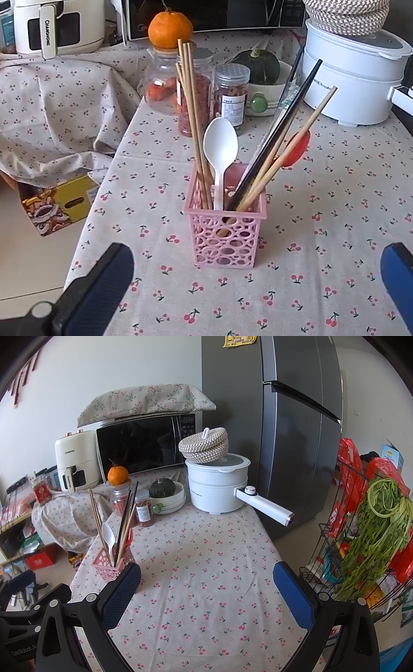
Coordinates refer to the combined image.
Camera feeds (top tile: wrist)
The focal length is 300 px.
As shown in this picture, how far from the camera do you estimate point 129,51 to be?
24.68 inches

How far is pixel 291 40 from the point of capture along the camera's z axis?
0.763m

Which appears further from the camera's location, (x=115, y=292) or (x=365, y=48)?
(x=365, y=48)

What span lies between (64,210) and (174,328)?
566 millimetres

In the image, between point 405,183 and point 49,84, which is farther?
point 49,84

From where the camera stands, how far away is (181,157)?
479mm

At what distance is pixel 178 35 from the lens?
493mm

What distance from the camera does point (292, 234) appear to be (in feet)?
1.190

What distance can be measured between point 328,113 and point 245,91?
0.194 meters

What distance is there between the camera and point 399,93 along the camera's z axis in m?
0.459

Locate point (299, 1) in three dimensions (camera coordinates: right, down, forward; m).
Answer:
(0.222, -0.424, 0.638)

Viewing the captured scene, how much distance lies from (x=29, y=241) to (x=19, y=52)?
1.629 feet

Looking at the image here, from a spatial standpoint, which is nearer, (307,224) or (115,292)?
(115,292)

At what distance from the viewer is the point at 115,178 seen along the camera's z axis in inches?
17.32

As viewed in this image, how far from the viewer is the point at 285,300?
29.3 centimetres

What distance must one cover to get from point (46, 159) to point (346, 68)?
2.294 feet

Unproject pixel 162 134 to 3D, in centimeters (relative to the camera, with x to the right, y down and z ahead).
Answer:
(-8.1, -6.0, 52.9)
